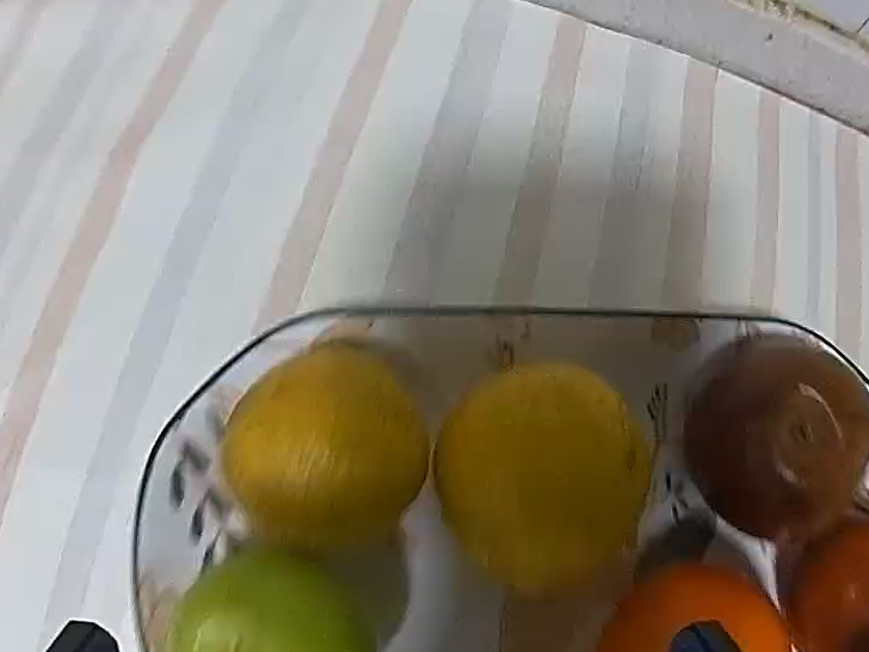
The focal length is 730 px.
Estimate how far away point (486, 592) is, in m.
0.23
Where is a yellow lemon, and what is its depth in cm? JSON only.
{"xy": [327, 447], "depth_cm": 18.5}
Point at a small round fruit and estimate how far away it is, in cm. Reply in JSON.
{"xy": [267, 646], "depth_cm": 16.9}
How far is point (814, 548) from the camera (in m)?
0.20
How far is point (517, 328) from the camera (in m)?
0.23
